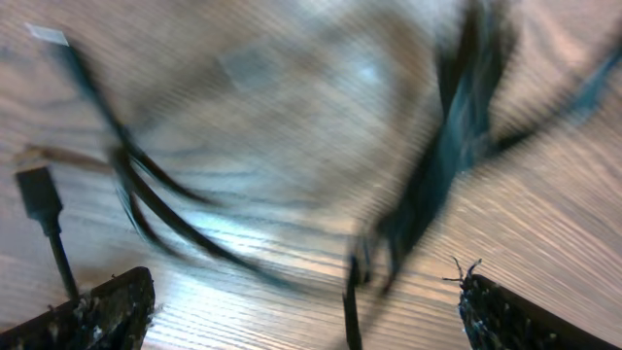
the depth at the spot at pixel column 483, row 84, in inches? Approximately 7.4 in.
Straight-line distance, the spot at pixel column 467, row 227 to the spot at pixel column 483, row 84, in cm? I'd say 10.3 cm.
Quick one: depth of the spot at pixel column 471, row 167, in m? Approximately 0.211 m.
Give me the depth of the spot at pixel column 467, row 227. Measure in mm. It's about 231 mm away.
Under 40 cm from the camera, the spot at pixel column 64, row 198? yep
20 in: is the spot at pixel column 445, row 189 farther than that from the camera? nope
